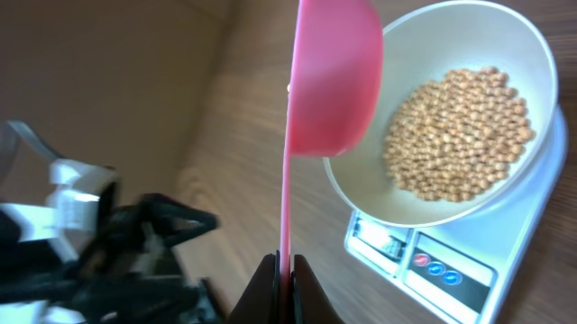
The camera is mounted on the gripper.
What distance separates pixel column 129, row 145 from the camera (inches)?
33.3 in
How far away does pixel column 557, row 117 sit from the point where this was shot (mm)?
209 mm
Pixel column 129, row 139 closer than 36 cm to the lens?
no
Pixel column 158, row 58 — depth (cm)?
80.6 cm
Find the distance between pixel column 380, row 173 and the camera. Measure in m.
0.282 m
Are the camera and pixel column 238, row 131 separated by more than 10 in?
yes
